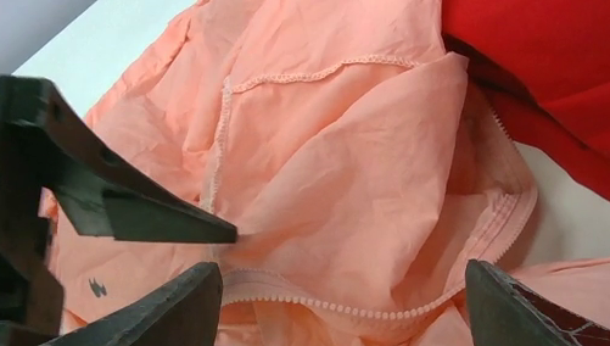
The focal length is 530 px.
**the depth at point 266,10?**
Maybe 369 mm.

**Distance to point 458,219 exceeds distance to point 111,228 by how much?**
Point 458,219 is 43 mm farther back.

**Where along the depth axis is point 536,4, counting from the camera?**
It's about 268 mm away.

